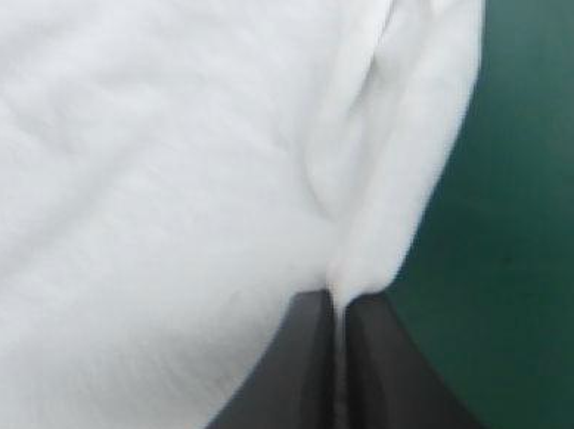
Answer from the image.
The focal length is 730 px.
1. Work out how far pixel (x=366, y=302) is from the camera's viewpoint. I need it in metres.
Maybe 0.113 m.
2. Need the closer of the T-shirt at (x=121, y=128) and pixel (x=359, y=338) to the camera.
Pixel (x=359, y=338) is closest.
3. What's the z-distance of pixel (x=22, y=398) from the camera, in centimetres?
24.2 cm or so.
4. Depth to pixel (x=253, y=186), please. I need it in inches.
Close to 8.5 in.
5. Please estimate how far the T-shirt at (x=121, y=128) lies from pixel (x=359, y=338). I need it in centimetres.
14.2 cm or so.
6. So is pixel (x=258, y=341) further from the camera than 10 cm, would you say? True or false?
true
